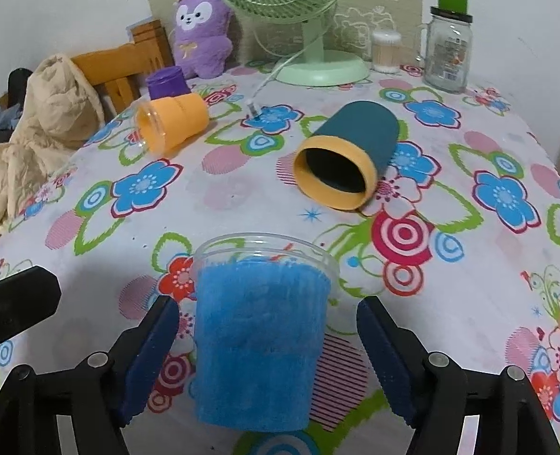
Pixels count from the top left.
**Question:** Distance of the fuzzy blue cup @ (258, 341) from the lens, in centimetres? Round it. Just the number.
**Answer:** 11

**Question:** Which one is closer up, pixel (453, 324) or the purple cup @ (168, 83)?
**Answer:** pixel (453, 324)

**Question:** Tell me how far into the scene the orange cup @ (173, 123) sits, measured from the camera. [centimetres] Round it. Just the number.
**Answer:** 29

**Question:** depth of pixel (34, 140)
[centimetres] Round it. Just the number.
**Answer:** 55

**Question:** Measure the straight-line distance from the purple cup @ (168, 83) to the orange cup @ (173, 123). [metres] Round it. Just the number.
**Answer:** 0.08

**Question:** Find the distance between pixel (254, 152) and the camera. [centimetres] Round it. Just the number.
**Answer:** 30

